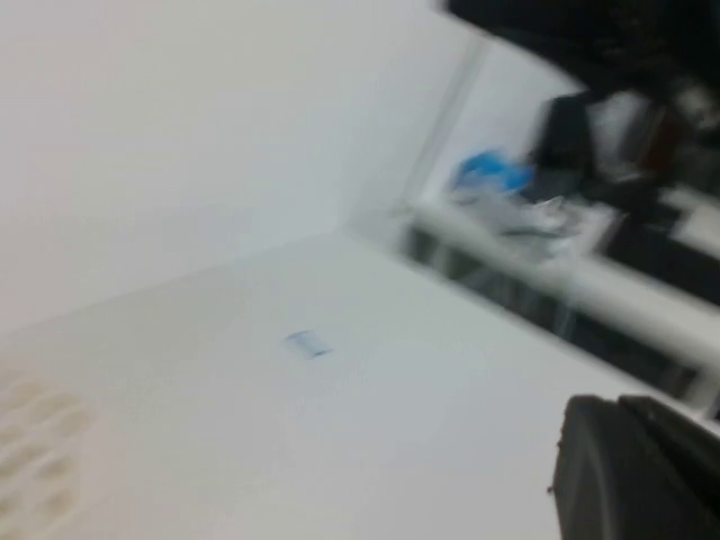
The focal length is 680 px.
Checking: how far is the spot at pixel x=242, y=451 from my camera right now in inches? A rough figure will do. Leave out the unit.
19
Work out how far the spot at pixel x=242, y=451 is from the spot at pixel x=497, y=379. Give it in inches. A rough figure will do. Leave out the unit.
10
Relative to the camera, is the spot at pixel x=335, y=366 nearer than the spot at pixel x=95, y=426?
no
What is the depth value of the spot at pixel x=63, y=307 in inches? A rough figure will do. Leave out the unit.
23
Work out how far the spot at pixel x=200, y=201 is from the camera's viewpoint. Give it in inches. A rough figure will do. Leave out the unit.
25
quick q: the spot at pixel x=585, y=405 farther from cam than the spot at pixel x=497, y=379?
no
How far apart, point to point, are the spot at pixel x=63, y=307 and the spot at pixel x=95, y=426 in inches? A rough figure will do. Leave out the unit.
6
